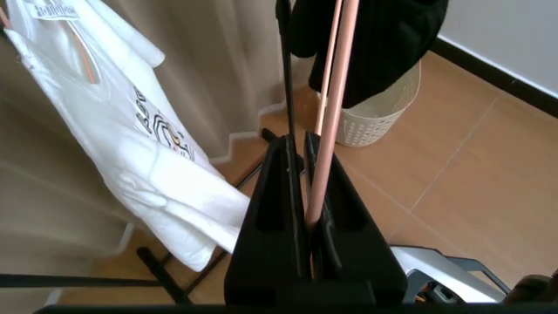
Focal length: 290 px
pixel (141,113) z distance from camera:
471 mm.
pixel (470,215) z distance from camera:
1138 mm.
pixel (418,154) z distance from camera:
1264 mm.
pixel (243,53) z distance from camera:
1064 mm.
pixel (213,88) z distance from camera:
1041 mm.
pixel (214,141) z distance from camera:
1183 mm.
